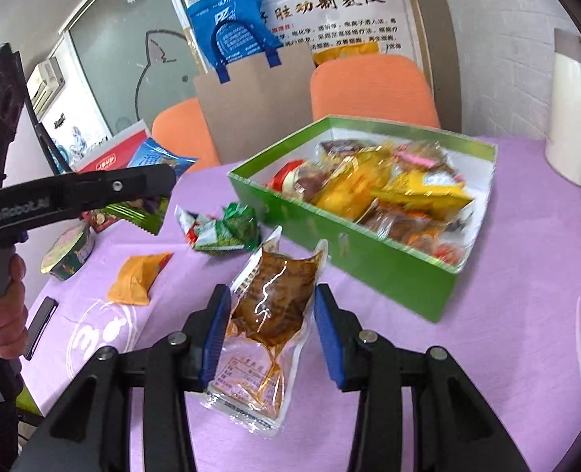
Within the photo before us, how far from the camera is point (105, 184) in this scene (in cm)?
10.4

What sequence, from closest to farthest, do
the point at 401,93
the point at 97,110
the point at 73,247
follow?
the point at 73,247
the point at 401,93
the point at 97,110

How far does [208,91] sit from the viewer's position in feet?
2.30

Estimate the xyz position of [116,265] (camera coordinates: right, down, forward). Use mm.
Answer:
(-287, 51, 334)

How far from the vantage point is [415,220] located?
196mm

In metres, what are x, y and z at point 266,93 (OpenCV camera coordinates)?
(-0.070, -0.453, 0.692)

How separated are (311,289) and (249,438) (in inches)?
5.00

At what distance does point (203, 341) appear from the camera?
0.248 feet

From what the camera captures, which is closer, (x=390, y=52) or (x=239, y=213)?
(x=239, y=213)

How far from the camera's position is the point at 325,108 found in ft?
1.98

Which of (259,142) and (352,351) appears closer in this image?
(352,351)

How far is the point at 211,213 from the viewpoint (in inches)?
14.54

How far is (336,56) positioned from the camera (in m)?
0.75

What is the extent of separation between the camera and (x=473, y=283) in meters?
0.17

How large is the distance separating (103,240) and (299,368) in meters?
0.48

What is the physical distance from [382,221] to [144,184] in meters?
0.18

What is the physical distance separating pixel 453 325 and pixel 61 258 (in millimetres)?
588

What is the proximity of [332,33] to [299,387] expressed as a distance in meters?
1.04

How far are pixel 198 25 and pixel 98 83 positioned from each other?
2.912ft

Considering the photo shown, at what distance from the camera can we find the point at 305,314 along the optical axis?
11.7cm

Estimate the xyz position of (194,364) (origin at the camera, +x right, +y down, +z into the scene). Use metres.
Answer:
(-0.029, 0.041, 0.067)

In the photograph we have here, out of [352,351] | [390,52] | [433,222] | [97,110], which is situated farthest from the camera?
[97,110]

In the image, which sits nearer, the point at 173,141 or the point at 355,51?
the point at 355,51
